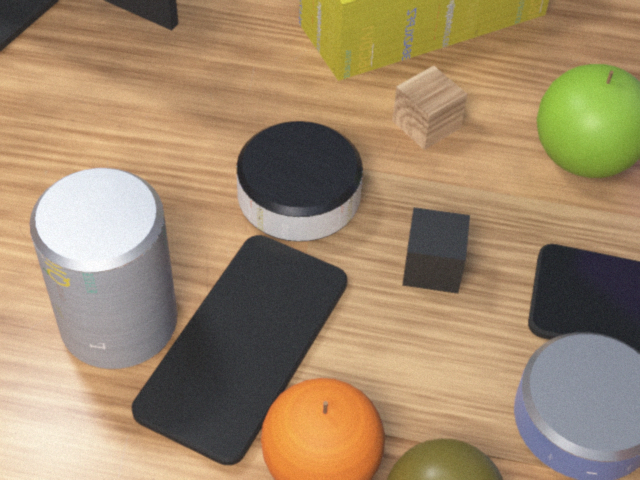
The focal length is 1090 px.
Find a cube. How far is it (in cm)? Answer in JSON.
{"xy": [429, 107], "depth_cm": 76.6}
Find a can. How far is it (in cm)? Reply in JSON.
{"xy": [106, 266], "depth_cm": 58.7}
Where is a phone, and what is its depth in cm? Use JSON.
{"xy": [240, 349], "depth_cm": 67.1}
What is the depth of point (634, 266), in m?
0.72
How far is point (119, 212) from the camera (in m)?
0.61
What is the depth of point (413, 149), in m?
0.79
